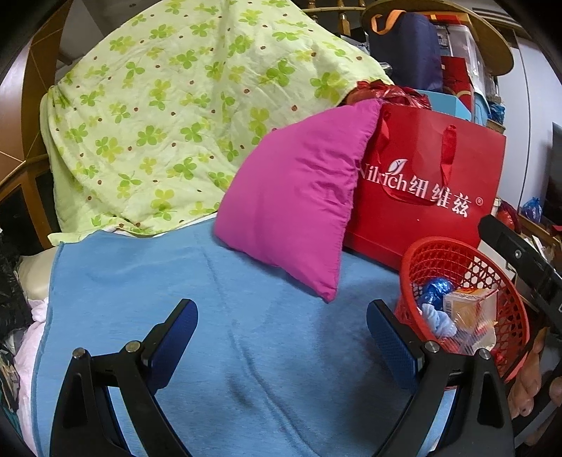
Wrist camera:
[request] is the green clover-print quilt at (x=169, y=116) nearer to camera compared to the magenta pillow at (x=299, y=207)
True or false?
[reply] False.
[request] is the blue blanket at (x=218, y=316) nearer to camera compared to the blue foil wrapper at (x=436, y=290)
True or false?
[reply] False.
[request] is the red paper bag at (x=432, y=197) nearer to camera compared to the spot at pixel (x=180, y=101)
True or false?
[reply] True.
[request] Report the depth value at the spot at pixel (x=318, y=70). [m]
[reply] The depth is 0.501 m.
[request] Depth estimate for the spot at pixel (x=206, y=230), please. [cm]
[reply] About 62.4 cm.
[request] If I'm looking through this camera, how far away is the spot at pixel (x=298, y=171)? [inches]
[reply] I'd estimate 14.6 in.
